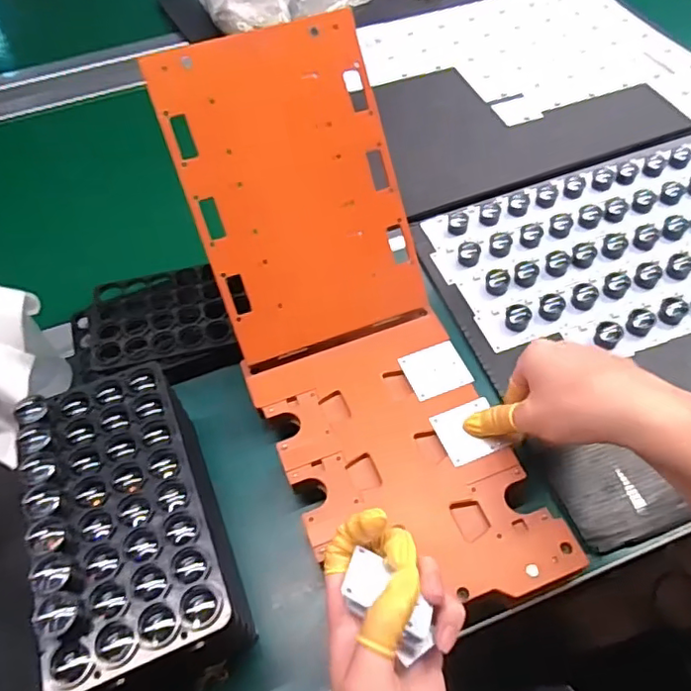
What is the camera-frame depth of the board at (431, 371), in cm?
45.8
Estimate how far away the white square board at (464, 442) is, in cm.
42.5
